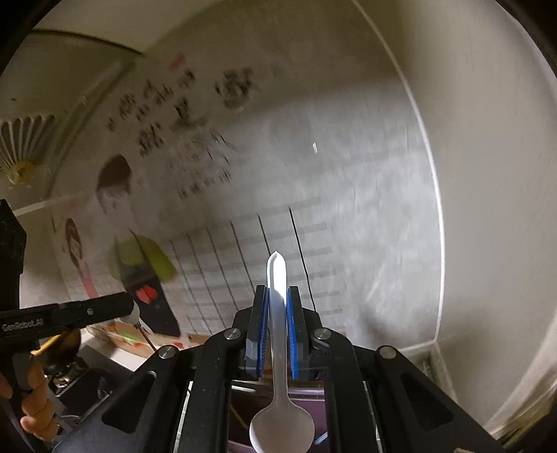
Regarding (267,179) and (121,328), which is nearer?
(267,179)

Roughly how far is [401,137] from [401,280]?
0.574ft

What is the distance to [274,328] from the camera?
11.4 cm

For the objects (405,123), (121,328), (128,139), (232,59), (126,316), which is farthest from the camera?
(121,328)

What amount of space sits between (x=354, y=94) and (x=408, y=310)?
28.6 centimetres

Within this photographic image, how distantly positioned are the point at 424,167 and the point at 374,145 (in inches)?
2.55

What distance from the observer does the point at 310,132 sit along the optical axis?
0.221m

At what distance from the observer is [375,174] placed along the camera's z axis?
0.704ft

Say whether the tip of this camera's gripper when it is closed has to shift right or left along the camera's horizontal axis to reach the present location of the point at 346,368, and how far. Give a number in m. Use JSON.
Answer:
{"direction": "right", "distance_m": 0.022}

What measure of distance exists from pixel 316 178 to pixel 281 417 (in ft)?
0.750

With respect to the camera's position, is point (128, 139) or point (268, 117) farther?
point (128, 139)

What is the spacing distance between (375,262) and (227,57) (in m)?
0.338

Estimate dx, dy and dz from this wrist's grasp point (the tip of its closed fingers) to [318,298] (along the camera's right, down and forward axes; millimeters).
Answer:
(54, 47, 147)

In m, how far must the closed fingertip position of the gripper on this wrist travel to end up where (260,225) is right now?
0.150

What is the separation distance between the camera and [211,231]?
0.292 m

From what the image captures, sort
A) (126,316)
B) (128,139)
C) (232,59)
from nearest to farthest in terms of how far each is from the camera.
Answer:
(126,316)
(232,59)
(128,139)

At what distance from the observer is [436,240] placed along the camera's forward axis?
212 mm

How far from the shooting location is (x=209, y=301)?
13.07 inches

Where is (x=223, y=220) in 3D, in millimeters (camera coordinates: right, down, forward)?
(-72, -22, 281)

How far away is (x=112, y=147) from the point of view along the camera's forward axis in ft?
1.018

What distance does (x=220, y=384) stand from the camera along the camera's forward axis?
0.170 feet

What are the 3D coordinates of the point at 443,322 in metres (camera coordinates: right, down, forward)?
(0.237, 0.124, 0.219)

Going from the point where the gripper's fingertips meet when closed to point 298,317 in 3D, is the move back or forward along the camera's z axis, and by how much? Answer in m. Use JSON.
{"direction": "back", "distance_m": 0.040}

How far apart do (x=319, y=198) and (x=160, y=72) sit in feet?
1.119

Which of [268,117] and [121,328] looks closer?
[268,117]

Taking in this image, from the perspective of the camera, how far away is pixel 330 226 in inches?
9.66

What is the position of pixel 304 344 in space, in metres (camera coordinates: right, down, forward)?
(0.010, 0.041, 0.074)
